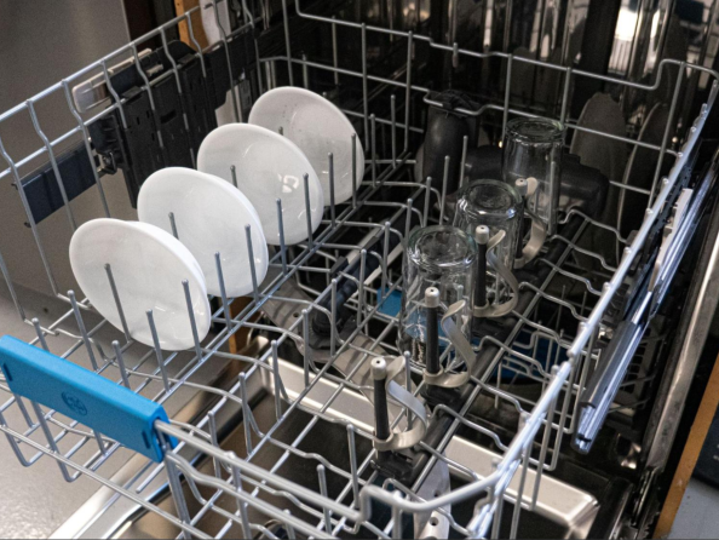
Question: Let me know how far beyond the blue plastic clip at pixel x=81, y=395 the upside-down glass at pixel x=439, y=273 sits along the viewing direction. (Unit: centimetres) Number only.
Answer: 16.2

Question: Estimate the distance that separates the blue plastic clip at pixel x=81, y=395 and the upside-down glass at pixel x=439, y=273. (Unit: centimetres) Number only.
Answer: 31.7

Question: Find the distance between the white plate at pixel x=141, y=280 and the camera. (Unit: centimetres) Number only.
Answer: 103.1

Question: how far away is the spot at x=478, y=23 from the camera in this shot
(Unit: centimetres) Number only.
Answer: 122.2

Question: Could you estimate how far the spot at x=625, y=438 is from the camera, in centimetres? Number only.
Answer: 129.8

Question: What's the camera depth reading for the spot at x=233, y=9, in centimetres? Number only.
Answer: 120.0

Question: How far is the spot at x=87, y=251 to the white plate at pixel x=141, y=280, in centimetres? Number only.
Answer: 5.0

